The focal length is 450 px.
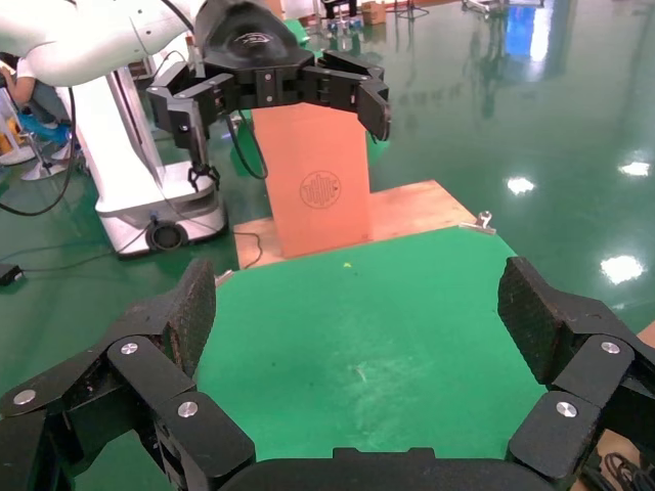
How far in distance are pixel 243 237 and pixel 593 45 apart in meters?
2.938

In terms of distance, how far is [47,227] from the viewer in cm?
218.0

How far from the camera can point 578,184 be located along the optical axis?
5.644 ft

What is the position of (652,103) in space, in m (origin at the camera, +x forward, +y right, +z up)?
(2.272, 1.674, 0.731)

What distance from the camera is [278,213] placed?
1.513 m

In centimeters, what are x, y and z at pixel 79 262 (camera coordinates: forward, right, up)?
(192.4, -107.1, -7.3)

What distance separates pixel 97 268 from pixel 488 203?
1.606 m

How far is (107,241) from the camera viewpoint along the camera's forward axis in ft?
6.700

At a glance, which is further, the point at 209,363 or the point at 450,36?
the point at 450,36

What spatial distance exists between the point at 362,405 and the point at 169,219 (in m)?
1.436

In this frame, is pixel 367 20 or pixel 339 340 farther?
pixel 367 20

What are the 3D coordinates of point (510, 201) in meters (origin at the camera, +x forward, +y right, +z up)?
(1.668, 0.685, 0.167)

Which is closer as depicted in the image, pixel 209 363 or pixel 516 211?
pixel 209 363

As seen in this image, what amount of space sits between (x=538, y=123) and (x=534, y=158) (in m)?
0.378

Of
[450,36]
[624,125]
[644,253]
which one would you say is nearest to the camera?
[644,253]

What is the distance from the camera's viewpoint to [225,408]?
0.572 meters

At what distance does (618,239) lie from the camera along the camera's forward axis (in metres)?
1.433

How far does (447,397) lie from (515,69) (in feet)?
9.426

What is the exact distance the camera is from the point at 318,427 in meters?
0.546

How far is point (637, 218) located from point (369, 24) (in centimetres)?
347.2

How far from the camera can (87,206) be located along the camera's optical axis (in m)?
2.345

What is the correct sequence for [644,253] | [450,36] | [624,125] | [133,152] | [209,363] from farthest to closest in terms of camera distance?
1. [450,36]
2. [624,125]
3. [133,152]
4. [644,253]
5. [209,363]

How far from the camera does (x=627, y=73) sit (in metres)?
2.662
